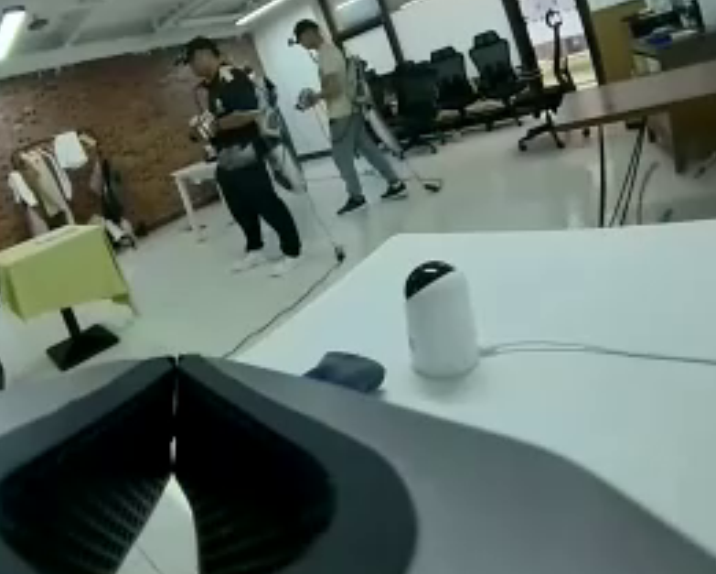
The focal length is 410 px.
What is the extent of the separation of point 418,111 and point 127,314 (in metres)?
4.367

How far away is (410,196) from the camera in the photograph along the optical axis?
12.452ft

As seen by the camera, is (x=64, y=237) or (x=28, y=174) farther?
(x=28, y=174)

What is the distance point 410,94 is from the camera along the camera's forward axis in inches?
208.00

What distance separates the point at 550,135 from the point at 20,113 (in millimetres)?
5749

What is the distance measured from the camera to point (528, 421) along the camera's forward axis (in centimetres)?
40.6

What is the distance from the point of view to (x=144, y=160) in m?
4.683

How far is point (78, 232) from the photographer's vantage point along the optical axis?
2.029 metres

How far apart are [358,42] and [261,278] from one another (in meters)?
3.951

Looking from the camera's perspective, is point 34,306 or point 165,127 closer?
point 34,306

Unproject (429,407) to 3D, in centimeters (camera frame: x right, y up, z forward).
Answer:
(7.3, -11.9, 45.2)

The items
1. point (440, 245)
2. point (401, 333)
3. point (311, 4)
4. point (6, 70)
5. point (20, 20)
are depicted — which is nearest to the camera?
point (401, 333)

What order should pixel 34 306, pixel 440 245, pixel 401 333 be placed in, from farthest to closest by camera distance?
1. pixel 34 306
2. pixel 440 245
3. pixel 401 333

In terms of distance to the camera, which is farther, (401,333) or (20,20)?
(20,20)

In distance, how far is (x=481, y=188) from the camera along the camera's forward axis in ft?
11.481

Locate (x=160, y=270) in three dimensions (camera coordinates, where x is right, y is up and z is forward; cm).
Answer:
(-171.5, 8.4, 346.5)

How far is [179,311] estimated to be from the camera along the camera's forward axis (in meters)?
2.641

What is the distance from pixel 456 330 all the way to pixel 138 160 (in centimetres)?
527.4

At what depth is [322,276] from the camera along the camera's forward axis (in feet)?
9.019

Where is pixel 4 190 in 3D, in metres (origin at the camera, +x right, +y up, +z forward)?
(-3.791, 0.860, 3.357)

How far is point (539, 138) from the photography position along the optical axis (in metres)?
4.133

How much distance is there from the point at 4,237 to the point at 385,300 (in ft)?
15.488

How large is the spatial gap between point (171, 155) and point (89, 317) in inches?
122.52
